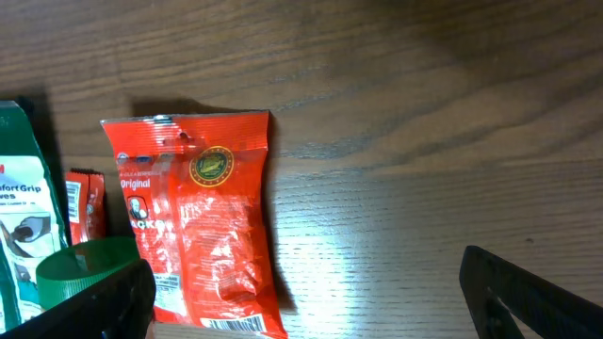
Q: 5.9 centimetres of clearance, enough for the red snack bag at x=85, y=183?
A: yes
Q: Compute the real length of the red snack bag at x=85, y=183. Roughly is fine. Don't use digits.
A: six centimetres
